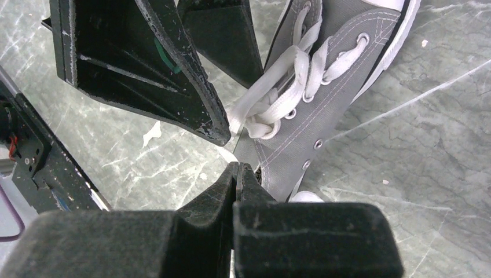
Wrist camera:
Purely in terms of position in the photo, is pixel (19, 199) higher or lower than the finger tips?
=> Lower.
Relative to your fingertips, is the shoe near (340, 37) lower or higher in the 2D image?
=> Higher.
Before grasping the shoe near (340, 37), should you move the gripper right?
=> Yes.
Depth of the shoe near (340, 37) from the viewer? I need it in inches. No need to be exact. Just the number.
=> 6
